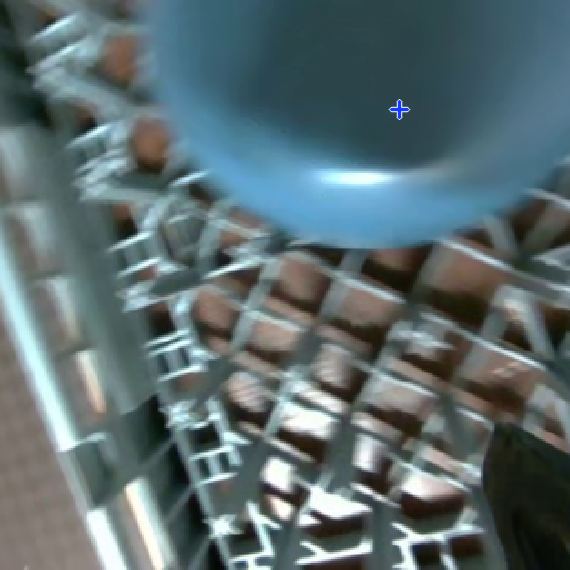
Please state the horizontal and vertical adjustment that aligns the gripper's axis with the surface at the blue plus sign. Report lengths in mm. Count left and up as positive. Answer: -56, +52
